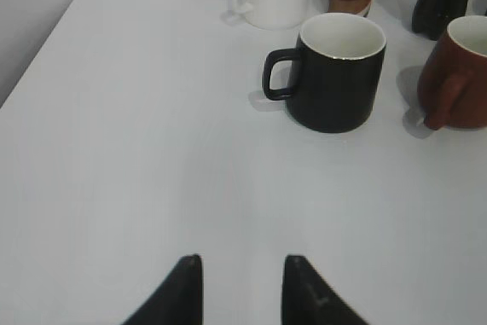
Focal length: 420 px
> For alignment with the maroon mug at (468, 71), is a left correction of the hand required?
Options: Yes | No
No
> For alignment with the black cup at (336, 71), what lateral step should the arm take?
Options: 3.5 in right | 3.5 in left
3.5 in right
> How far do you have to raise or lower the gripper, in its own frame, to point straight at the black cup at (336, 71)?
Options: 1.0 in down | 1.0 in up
1.0 in up
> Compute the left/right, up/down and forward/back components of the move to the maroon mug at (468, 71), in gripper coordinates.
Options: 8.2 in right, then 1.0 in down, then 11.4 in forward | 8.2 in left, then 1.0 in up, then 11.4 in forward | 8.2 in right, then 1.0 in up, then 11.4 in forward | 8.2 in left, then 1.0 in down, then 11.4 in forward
8.2 in right, then 1.0 in up, then 11.4 in forward
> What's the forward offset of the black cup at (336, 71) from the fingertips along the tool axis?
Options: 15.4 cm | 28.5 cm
28.5 cm
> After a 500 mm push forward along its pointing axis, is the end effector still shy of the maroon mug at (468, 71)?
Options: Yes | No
No
